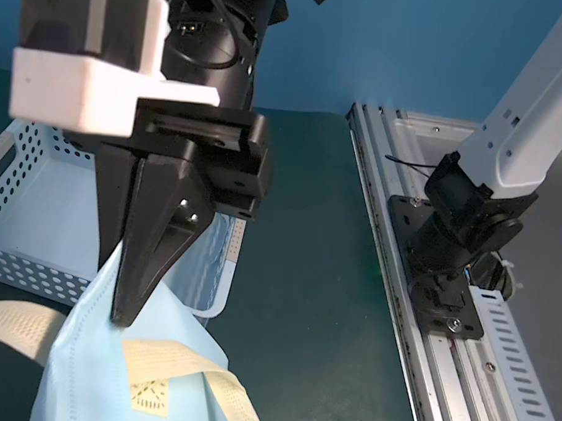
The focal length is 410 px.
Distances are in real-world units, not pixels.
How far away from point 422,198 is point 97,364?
55.6 cm

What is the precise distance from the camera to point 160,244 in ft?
0.615

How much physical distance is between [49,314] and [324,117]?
1.966 feet

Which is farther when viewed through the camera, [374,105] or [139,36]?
[374,105]

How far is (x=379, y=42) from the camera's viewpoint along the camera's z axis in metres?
0.687

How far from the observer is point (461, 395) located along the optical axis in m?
0.480

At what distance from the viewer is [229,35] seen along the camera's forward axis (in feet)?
0.670

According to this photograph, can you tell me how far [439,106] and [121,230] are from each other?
2.303 feet

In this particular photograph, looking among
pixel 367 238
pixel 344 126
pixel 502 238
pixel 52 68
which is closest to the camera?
pixel 52 68

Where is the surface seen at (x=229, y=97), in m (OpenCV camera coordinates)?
(-0.028, -0.054, 0.210)

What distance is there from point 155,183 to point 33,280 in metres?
0.274

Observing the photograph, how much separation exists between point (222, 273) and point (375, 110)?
18.10 inches

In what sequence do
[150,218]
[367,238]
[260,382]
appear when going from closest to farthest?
1. [150,218]
2. [260,382]
3. [367,238]

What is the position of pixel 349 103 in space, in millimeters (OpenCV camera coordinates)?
(107, -172, 761)

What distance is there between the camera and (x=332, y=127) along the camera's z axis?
0.699 meters

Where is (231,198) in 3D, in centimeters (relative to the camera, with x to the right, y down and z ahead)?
(-2.6, -0.5, 20.2)

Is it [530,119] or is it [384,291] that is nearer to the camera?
[530,119]

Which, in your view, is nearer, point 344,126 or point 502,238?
point 502,238

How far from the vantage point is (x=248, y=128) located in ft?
0.599

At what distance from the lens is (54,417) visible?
0.435 ft

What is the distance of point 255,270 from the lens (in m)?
0.490

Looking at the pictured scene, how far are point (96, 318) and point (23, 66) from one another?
102 millimetres

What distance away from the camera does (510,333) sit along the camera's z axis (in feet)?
1.804
